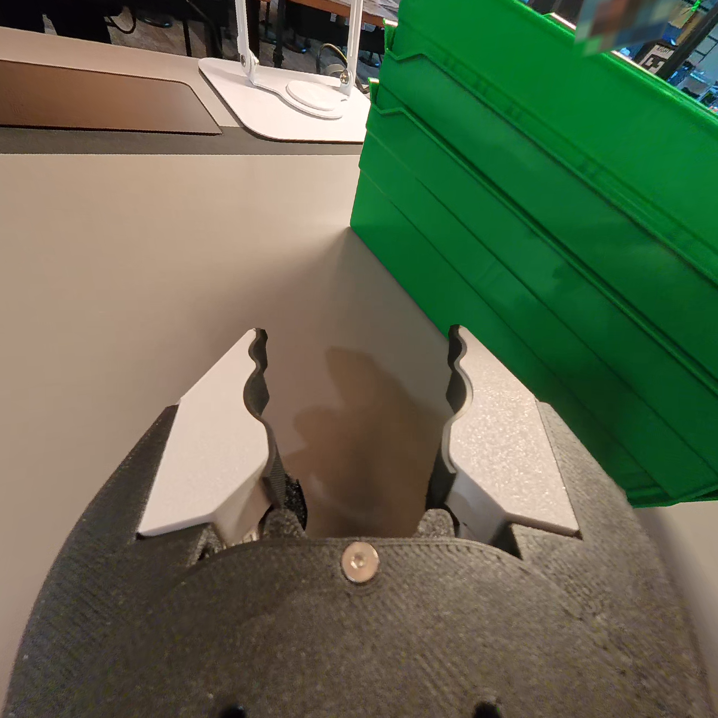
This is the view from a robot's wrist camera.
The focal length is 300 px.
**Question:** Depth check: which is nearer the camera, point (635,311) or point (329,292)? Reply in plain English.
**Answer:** It looks like point (635,311) is nearer.

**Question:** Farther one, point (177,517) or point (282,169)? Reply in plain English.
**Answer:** It's point (282,169).

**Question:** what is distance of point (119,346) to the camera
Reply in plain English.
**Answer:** I'd say 0.159 m.

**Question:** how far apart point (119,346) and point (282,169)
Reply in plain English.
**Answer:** That's roughly 0.225 m.

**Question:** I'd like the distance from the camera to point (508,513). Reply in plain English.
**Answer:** 0.061 m.

